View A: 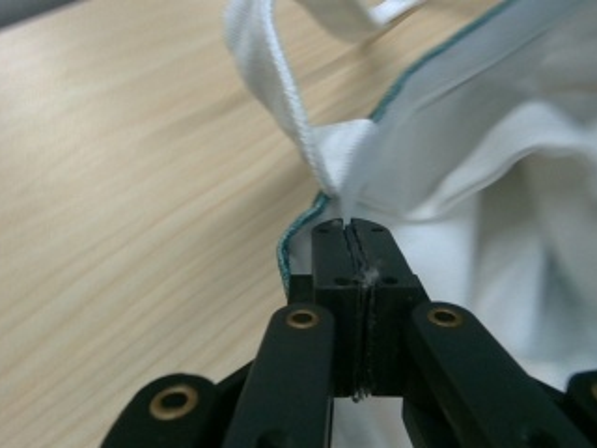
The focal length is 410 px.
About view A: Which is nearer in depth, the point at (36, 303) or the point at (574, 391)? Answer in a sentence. Between the point at (36, 303) and the point at (574, 391), the one more in the foreground is the point at (574, 391).
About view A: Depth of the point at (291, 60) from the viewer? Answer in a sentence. As far as I can tell, the point at (291, 60) is 26.7 centimeters from the camera.
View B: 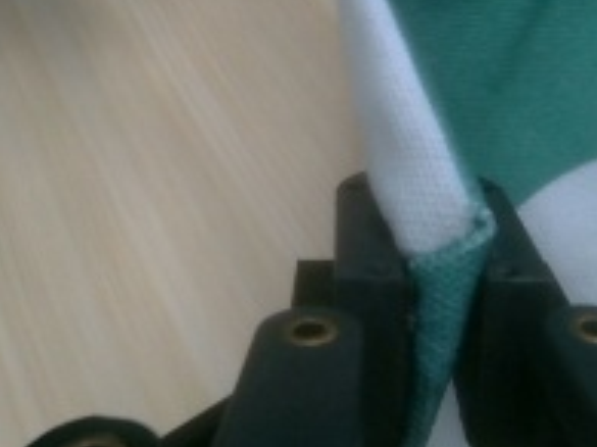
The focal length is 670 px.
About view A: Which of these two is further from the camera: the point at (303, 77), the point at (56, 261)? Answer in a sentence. For the point at (303, 77) versus the point at (56, 261), the deeper object is the point at (303, 77).
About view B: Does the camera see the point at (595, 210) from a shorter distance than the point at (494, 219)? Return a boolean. False
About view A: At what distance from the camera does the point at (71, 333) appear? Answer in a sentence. The point at (71, 333) sits 17.3 centimeters from the camera.
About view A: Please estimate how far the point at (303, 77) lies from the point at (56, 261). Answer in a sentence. The point at (303, 77) and the point at (56, 261) are 17.2 centimeters apart.
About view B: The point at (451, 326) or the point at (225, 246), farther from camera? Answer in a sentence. Of the point at (451, 326) and the point at (225, 246), the camera is farther from the point at (225, 246).
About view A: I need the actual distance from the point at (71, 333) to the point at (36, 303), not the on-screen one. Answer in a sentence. The distance separating the point at (71, 333) and the point at (36, 303) is roughly 2.4 centimeters.
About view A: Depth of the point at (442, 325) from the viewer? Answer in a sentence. The point at (442, 325) is at a depth of 6.8 centimeters.
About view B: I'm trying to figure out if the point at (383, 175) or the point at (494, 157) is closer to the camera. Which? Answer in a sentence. When the point at (383, 175) and the point at (494, 157) are compared by distance to the camera, the closer is the point at (383, 175).
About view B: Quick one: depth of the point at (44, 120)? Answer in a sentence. The point at (44, 120) sits 18.4 centimeters from the camera.
